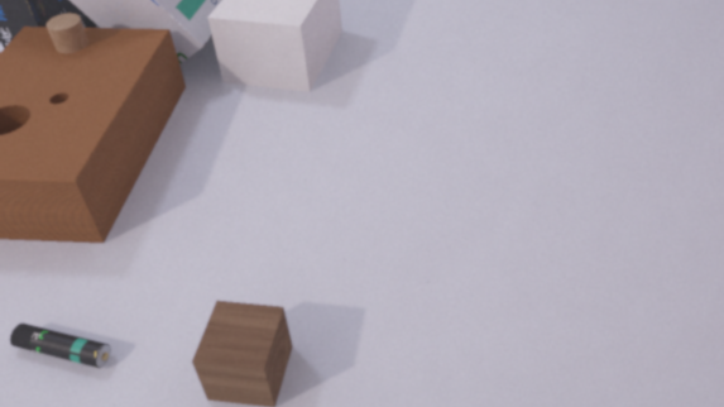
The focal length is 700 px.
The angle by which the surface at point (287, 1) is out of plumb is 90 degrees.
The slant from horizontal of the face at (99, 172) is 90 degrees.
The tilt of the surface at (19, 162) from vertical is 90 degrees.
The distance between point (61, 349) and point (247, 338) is 8.8 cm.
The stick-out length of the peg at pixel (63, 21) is 1.6 cm.
